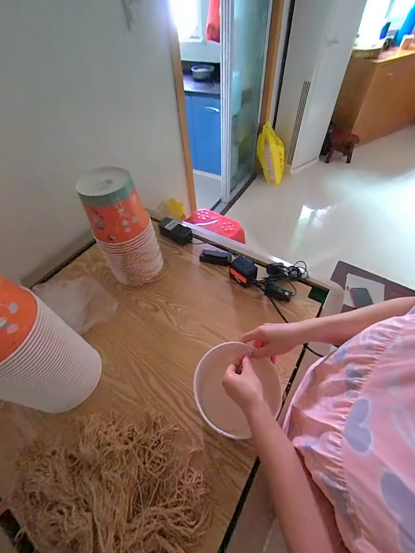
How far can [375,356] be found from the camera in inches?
11.36

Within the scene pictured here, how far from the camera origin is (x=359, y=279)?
45.01 inches

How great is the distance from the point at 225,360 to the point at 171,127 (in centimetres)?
119.6

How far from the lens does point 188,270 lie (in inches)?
31.35

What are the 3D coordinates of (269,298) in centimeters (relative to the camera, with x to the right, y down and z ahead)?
(18.3, 6.4, 70.1)

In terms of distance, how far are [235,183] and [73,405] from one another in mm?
2240

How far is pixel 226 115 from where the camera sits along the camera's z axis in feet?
6.350

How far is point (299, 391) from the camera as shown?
0.466 meters

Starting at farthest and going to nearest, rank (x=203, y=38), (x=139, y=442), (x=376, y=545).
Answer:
(x=203, y=38) > (x=139, y=442) > (x=376, y=545)

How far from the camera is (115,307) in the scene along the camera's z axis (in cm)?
68.1

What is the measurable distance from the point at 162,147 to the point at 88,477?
1.433 metres

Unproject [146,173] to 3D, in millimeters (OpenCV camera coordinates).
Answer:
(-387, -655, 1506)

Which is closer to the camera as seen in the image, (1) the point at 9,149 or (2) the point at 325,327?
(2) the point at 325,327

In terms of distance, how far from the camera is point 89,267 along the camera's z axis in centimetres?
81.8

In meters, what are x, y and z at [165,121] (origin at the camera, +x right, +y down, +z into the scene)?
(-0.211, -0.784, 1.203)

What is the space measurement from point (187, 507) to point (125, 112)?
1.521 metres

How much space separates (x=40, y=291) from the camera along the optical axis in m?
0.654

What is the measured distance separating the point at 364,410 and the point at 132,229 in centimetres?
57.8

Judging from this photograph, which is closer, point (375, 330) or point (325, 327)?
point (375, 330)

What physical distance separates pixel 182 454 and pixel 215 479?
0.251 ft

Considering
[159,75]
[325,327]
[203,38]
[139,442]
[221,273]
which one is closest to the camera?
[325,327]

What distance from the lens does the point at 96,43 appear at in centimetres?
91.3

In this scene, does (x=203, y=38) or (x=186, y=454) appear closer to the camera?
(x=186, y=454)
